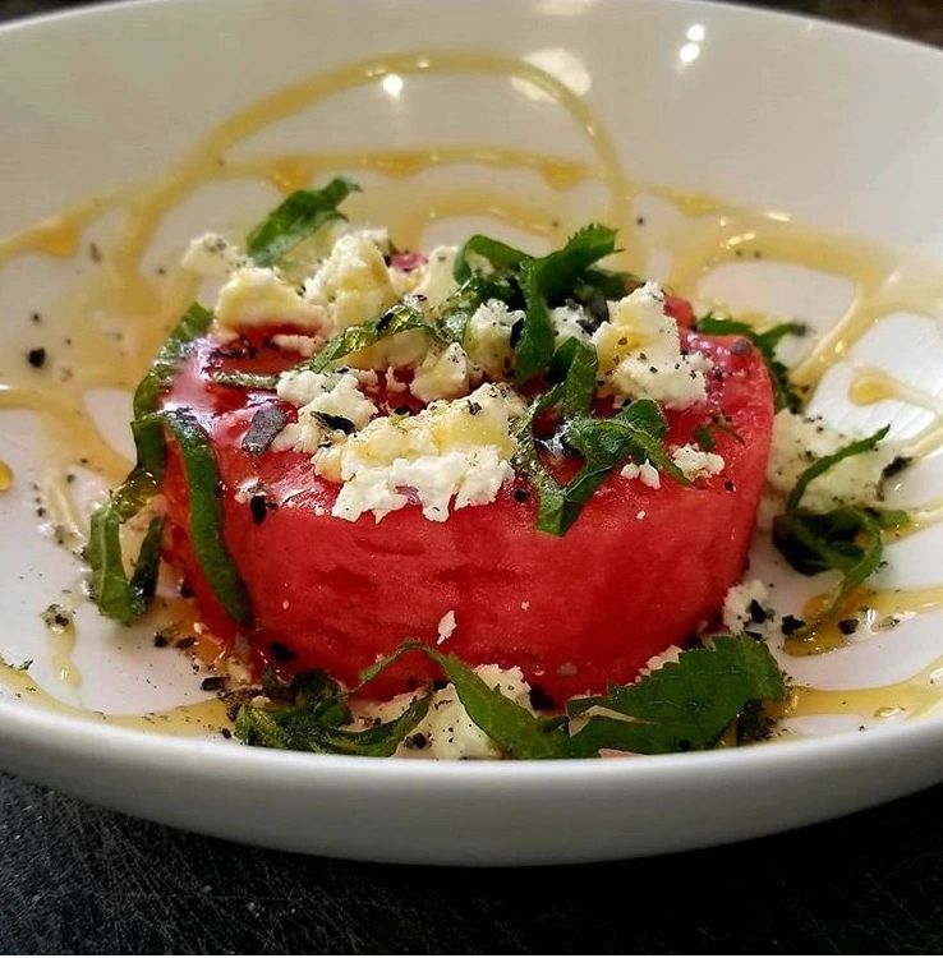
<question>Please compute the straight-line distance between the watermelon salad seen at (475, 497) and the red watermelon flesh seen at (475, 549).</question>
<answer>I get 9 mm.</answer>
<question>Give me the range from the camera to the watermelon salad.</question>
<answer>Depth: 258 mm.</answer>
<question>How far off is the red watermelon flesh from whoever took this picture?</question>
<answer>263 mm or so.</answer>
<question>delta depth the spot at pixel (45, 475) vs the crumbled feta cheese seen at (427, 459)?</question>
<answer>About 51 mm further away.</answer>
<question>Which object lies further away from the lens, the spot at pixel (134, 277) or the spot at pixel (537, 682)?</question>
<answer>My answer is the spot at pixel (134, 277).</answer>
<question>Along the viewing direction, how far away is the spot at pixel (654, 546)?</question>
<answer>Approximately 269 mm.</answer>
